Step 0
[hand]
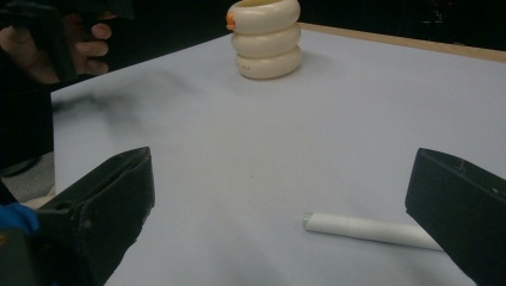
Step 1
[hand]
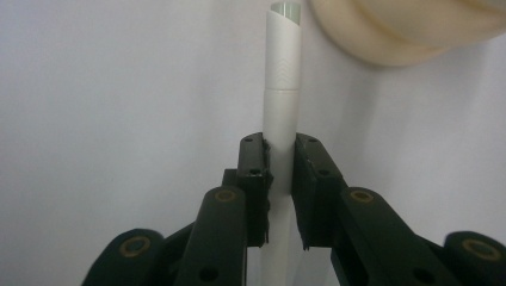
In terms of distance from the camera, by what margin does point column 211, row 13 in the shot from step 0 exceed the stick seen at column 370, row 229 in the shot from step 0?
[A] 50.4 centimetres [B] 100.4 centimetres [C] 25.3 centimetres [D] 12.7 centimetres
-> A
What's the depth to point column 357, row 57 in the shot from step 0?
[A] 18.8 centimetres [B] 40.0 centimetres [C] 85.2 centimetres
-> B
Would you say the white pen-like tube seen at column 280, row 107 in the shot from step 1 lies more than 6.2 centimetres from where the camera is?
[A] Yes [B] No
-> A
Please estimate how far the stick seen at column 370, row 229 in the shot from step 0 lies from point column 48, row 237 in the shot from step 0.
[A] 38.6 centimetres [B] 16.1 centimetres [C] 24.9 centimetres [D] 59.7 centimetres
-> B
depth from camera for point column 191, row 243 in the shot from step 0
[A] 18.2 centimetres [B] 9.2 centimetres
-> A
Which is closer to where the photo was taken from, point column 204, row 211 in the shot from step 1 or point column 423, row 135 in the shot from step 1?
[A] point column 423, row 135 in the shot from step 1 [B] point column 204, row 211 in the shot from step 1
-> B
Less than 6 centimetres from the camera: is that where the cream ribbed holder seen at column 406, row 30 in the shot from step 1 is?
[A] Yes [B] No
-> B
